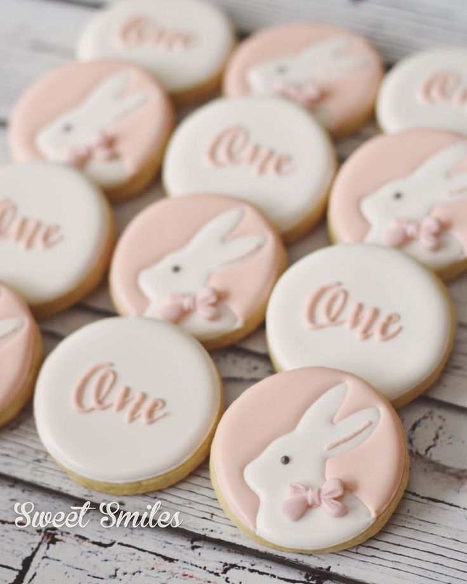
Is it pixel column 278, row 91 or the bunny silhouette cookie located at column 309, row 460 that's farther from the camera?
pixel column 278, row 91
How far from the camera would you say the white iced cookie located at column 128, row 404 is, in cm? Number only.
43.8
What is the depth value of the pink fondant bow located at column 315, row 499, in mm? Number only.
409
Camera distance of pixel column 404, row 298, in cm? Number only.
45.3
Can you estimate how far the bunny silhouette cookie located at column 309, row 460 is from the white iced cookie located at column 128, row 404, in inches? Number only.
2.9
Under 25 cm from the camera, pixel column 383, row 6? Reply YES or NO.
NO.
